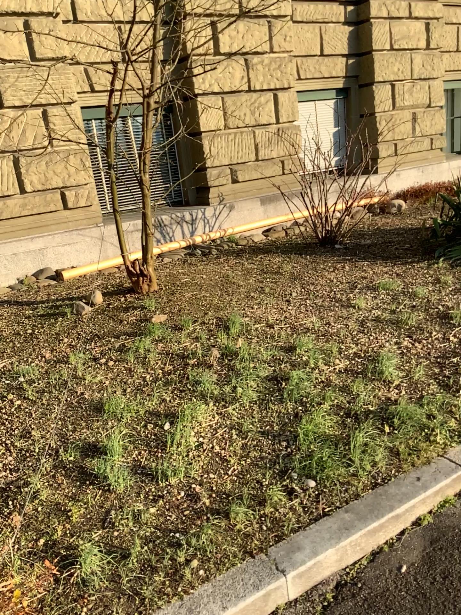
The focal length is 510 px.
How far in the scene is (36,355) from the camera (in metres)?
3.73

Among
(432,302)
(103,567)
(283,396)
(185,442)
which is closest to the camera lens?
(103,567)

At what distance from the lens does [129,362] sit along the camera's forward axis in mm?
3398

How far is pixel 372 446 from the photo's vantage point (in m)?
2.36

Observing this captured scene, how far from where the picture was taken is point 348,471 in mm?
2240

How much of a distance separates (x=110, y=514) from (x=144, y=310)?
7.99ft

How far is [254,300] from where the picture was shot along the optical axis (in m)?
4.45

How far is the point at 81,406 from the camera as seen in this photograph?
9.58ft

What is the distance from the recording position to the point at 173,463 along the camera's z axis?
2.39 meters

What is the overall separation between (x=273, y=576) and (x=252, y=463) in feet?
2.11

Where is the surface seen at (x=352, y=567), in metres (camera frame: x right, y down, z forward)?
(0.46, 1.00, 1.90)

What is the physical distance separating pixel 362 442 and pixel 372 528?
50 cm

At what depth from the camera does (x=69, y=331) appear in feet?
13.5

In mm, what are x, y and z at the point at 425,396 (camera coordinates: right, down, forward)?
(1053, 515, 2734)

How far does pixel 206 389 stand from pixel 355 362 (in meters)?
0.95

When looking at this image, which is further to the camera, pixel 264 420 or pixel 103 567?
pixel 264 420

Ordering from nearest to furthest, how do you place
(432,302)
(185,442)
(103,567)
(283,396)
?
(103,567), (185,442), (283,396), (432,302)

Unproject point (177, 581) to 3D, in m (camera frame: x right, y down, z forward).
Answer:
(-0.18, 0.98, 1.77)

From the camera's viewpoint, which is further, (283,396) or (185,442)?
(283,396)

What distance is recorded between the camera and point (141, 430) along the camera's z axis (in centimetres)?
266

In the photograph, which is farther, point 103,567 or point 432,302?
point 432,302

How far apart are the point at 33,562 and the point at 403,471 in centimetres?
155

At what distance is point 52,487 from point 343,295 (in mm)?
2949
